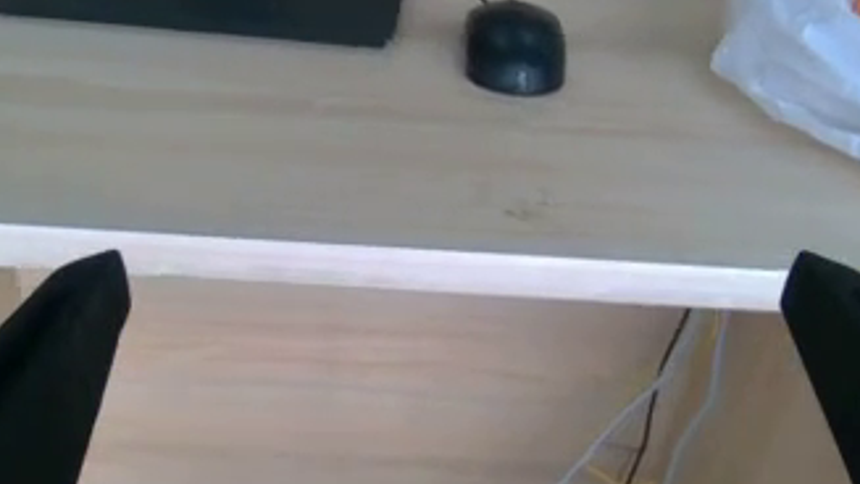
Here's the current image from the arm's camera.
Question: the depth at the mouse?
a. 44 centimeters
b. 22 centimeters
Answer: a

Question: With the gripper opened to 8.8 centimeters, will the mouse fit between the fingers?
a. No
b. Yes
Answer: b

